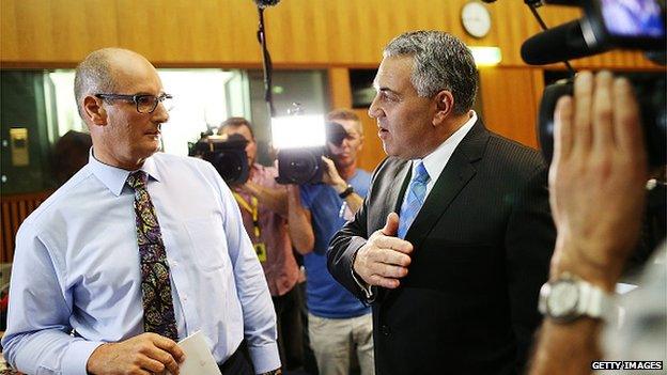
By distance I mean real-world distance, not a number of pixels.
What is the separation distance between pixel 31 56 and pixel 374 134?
109 inches

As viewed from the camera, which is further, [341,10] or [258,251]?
[341,10]

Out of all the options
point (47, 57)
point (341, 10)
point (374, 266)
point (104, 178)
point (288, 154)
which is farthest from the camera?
point (341, 10)

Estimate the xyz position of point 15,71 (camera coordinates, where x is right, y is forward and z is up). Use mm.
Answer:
(-2223, 4031, 814)

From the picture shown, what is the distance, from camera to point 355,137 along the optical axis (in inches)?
123

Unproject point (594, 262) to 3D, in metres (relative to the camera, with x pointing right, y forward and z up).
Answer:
(0.28, 0.61, -0.08)

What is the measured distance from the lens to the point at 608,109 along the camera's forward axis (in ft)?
1.88

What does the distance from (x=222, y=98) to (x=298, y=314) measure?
6.67 feet

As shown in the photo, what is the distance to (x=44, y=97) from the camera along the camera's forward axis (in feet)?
13.4

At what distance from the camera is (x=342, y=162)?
10.1 feet

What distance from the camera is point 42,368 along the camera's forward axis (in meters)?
1.55

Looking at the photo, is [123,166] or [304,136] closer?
[123,166]

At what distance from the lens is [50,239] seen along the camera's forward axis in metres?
1.58

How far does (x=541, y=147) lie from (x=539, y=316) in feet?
2.15

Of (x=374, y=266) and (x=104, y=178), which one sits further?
(x=104, y=178)

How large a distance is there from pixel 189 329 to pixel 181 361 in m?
0.15

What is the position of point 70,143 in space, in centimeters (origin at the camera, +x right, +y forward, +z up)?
(-129, 283, 22)

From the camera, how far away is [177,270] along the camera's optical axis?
5.42 ft

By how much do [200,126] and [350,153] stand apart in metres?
1.86

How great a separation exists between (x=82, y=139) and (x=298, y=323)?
62.9 inches

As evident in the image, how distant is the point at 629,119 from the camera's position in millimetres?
562

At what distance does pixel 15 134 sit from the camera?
4.01m

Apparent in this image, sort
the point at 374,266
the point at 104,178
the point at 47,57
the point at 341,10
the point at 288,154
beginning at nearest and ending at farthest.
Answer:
the point at 374,266, the point at 104,178, the point at 288,154, the point at 47,57, the point at 341,10
